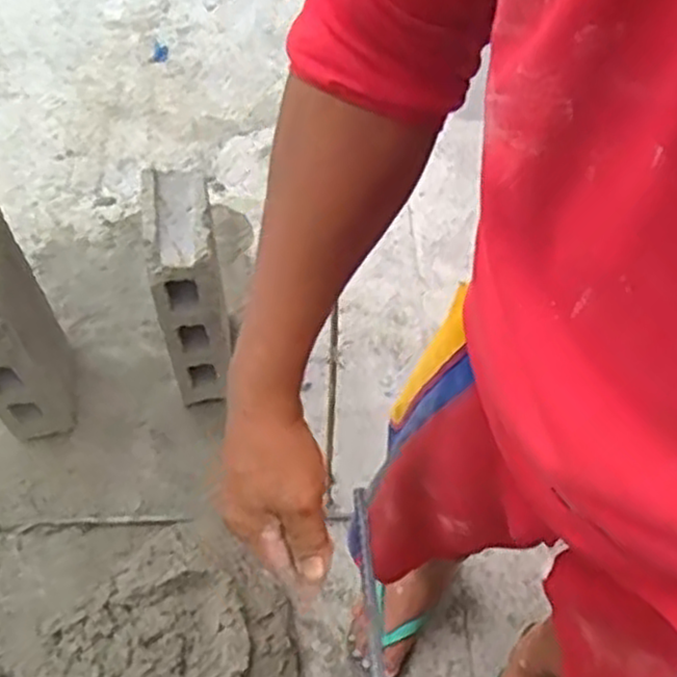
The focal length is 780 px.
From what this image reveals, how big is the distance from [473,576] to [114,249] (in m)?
0.994

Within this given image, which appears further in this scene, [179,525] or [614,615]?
[179,525]

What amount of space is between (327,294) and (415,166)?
0.305ft

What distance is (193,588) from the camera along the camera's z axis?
3.871 feet

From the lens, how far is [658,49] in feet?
0.709

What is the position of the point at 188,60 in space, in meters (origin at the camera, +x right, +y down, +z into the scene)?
(-0.389, -0.722, 2.036)

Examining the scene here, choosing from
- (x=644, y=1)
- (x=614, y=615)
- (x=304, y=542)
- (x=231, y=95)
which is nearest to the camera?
(x=644, y=1)

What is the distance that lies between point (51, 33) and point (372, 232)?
194.5 cm

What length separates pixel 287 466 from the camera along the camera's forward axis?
478 millimetres

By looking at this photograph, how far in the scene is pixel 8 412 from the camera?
4.395 ft

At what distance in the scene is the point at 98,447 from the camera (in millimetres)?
1443

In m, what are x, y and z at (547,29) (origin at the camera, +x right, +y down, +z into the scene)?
(0.067, -0.099, 0.248)

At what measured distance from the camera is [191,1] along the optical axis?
2.154 metres

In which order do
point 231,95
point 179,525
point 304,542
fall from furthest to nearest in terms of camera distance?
1. point 231,95
2. point 179,525
3. point 304,542

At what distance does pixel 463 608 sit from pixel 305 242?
3.197ft

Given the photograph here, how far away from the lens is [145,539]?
1310 mm

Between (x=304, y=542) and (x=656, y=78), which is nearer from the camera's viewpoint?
(x=656, y=78)

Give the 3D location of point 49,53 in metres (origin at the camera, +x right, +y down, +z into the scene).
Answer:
(-0.754, -0.743, 2.048)

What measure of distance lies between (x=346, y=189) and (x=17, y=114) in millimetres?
1749

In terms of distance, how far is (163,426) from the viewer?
1.472 meters

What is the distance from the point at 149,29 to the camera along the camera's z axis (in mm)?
2097

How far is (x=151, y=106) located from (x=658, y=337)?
187.3cm

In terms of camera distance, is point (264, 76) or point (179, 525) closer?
point (179, 525)
